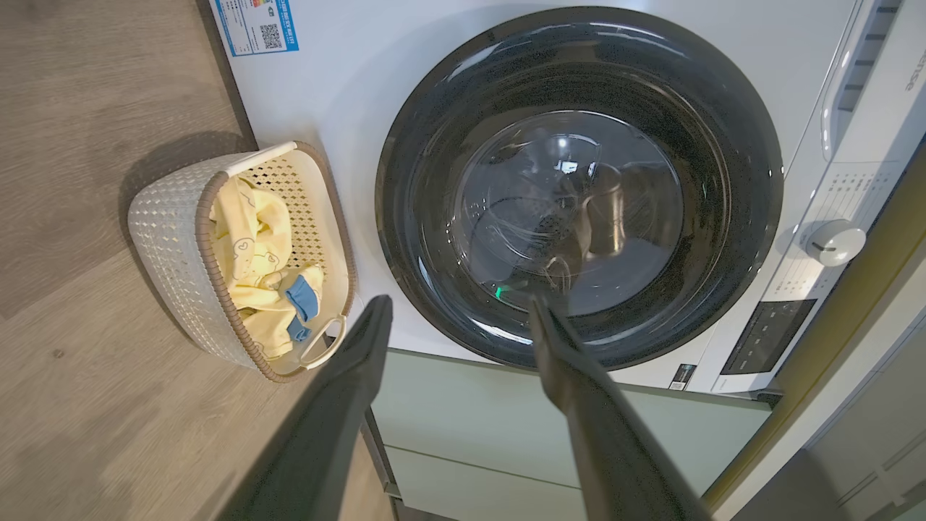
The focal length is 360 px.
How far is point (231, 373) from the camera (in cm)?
55.3
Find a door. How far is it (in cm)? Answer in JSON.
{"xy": [579, 188], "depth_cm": 46.7}
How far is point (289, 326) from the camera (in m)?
0.510
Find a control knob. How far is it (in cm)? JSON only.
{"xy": [836, 242], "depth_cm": 39.3}
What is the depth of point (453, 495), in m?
1.063
